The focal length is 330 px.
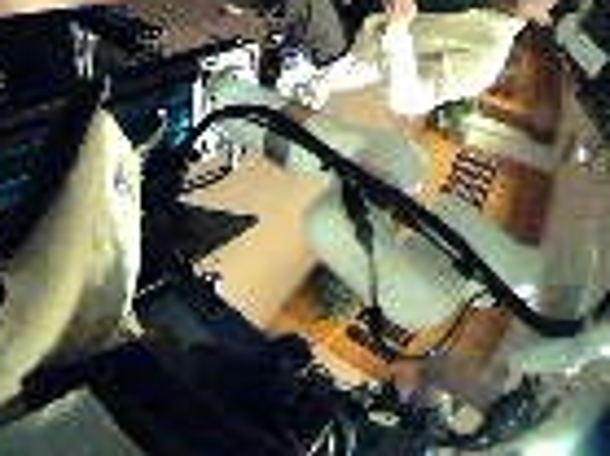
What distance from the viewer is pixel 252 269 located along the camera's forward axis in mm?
3194

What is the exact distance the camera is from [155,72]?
0.375 meters

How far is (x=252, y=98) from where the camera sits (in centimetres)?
46.5

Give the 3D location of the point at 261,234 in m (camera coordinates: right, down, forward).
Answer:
(-0.335, 0.051, 2.856)

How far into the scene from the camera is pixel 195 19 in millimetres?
1140

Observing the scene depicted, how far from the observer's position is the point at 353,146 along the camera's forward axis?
40.5 cm

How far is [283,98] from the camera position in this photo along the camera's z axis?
1.532 feet

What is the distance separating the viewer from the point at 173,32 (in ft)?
3.578

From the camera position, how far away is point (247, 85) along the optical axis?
479mm

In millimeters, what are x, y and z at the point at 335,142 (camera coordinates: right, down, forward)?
(37, -95, 406)

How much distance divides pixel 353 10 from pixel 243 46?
2.297 feet

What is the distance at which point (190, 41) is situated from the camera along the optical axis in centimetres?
118.8

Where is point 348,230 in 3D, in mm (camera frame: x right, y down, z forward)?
(43, 4, 376)

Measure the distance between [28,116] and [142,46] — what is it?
7.80 inches

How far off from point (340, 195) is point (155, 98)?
10.40 inches
